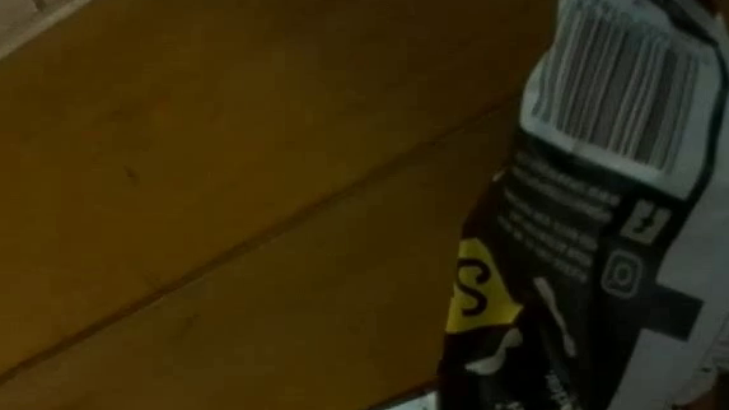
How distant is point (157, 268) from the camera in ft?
0.945

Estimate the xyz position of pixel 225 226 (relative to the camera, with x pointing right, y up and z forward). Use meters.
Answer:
(-0.041, -0.007, 0.281)

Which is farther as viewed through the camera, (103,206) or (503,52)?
(103,206)

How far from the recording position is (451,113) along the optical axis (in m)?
0.263

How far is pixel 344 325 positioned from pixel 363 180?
4.4cm

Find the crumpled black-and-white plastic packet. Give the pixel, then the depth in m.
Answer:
(631,254), 0.188 m

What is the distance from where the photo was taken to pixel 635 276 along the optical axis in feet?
0.618

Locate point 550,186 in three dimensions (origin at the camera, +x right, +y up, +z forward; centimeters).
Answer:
(3.8, 0.4, 19.2)

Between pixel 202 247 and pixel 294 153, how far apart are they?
0.134ft

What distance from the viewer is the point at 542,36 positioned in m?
0.255

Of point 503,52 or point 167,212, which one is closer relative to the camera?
point 503,52

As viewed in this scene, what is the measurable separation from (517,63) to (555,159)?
0.236ft

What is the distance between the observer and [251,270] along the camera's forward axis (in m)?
0.283

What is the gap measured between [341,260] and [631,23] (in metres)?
0.121

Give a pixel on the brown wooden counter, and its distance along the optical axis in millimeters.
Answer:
(59, 217), 291 millimeters

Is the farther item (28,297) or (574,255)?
(28,297)

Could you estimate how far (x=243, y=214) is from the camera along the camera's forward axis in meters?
0.280

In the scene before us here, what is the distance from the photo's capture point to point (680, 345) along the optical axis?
0.194 m

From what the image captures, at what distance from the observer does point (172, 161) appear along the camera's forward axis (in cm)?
28.1
